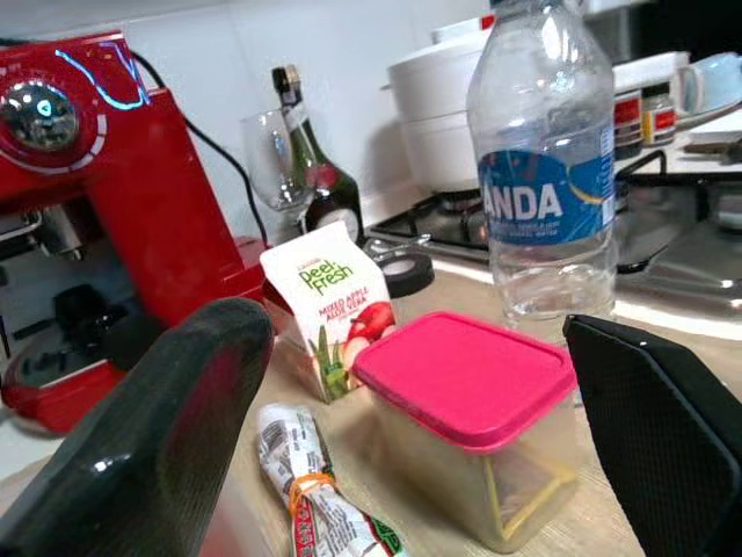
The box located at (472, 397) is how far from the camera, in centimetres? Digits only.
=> 18.1
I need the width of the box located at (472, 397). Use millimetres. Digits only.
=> 107
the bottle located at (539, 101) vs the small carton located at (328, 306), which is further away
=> small carton
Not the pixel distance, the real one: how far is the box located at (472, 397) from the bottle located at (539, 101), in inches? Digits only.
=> 4.8
